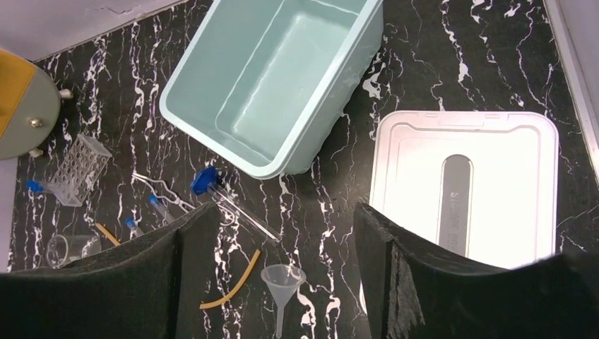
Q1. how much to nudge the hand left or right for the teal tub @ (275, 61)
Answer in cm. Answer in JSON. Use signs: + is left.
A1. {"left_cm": 2.9}

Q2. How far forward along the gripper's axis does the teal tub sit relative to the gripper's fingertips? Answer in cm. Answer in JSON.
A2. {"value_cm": 40.4}

